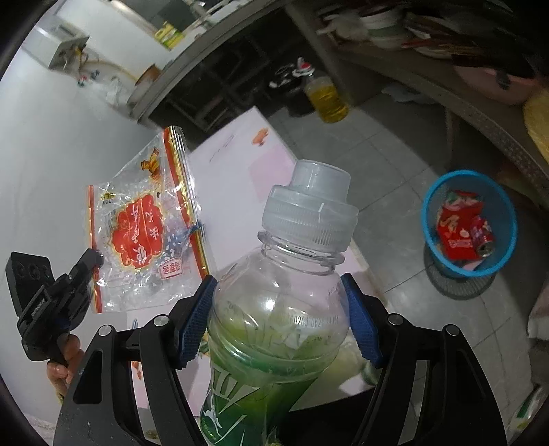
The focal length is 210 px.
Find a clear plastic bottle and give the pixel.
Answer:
(274, 325)

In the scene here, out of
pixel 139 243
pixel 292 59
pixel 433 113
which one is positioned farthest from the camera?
pixel 292 59

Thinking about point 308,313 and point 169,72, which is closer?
point 308,313

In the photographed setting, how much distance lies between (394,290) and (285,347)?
1.902 feet

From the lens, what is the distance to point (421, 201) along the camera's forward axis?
585 millimetres

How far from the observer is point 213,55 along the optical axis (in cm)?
80.9

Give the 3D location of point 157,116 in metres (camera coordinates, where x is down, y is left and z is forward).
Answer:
(-0.697, 0.763, 1.001)

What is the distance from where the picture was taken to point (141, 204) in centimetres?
15.9

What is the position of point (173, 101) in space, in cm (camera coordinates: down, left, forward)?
(-92.8, 78.1, 118.6)

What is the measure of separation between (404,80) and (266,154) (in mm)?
477

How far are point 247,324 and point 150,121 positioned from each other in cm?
131.4

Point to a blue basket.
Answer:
(470, 223)

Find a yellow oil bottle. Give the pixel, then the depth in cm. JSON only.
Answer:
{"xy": [326, 100], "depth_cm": 87.8}

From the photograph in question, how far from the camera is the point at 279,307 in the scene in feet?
0.275

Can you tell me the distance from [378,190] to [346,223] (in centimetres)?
69.0

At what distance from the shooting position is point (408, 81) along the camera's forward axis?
391 mm

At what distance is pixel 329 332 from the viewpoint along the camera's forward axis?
8.6cm

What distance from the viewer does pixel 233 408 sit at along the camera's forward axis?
7.7 cm

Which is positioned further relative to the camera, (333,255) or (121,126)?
(121,126)

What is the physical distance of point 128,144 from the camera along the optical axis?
30.06 inches
